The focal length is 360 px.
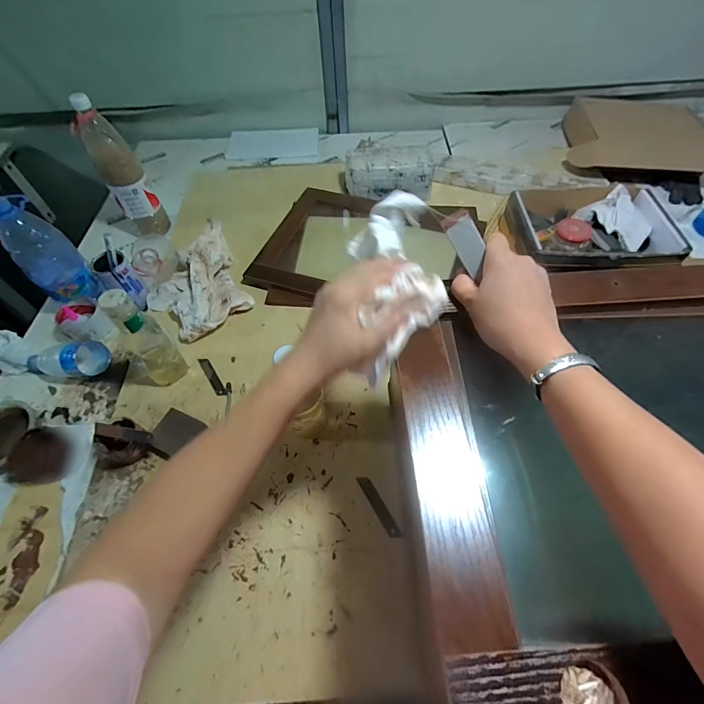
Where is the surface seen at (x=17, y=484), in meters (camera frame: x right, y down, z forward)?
(-0.543, 0.214, 0.588)

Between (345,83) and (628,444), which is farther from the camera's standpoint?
(345,83)

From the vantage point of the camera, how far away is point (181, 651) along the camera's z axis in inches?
17.69

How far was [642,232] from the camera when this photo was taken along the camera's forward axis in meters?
0.785

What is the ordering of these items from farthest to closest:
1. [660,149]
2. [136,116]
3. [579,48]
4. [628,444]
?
[136,116]
[579,48]
[660,149]
[628,444]

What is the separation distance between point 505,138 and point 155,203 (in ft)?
3.560

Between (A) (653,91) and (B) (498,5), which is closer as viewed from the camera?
(B) (498,5)

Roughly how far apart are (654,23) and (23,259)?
5.556ft

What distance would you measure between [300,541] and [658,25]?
1.619m

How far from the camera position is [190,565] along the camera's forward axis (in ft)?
0.968

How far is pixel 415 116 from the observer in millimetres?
1199

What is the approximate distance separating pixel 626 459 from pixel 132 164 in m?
0.999

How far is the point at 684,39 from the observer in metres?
1.051

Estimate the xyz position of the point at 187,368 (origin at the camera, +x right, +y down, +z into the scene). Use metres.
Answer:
(-0.309, 0.030, 0.680)

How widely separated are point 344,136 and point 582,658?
133.7 centimetres

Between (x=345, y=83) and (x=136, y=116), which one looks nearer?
(x=345, y=83)

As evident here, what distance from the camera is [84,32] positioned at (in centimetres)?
104.9

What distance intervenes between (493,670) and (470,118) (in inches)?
56.61

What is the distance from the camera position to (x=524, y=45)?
3.604ft

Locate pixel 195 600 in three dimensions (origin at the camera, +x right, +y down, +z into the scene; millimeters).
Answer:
(-208, 329, 481)

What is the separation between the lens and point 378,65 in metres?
1.079

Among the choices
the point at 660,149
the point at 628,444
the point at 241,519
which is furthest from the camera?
the point at 660,149

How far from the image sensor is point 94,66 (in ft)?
3.590
